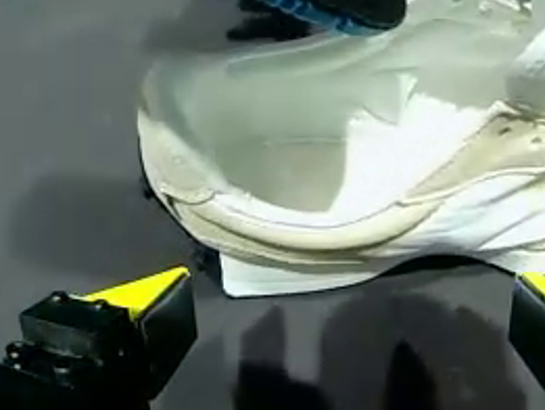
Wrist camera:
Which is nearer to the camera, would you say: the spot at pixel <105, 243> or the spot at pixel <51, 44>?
The spot at pixel <105, 243>.
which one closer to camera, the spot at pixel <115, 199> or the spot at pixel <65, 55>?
The spot at pixel <115, 199>.
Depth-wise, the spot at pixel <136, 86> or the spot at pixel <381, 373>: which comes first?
The spot at pixel <381, 373>.
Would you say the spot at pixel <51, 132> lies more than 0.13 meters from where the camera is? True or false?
True.
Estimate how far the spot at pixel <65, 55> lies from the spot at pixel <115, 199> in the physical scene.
Approximately 0.133 meters.
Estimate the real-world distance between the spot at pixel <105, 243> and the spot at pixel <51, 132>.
Approximately 0.093 meters.
